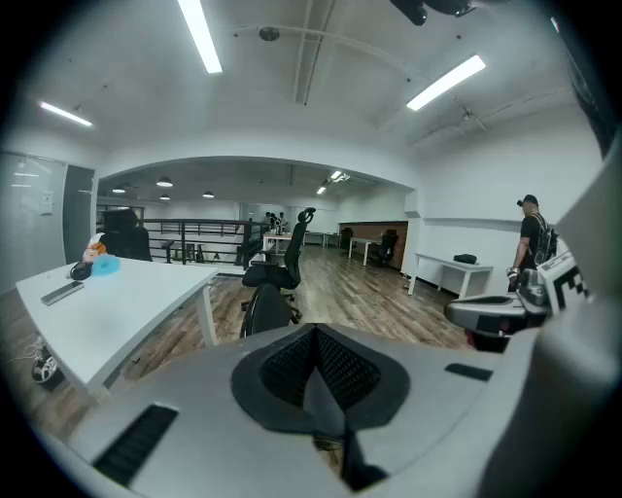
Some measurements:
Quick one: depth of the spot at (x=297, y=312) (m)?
Approximately 1.541 m.
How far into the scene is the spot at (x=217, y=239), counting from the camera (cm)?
Roughly 305.4 cm.
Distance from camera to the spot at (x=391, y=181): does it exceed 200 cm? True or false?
True
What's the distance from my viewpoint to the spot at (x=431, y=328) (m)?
About 1.326 m.
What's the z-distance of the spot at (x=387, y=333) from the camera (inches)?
It's about 52.0 in away.
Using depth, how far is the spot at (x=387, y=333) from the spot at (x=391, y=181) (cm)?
The distance is about 303.2 cm.
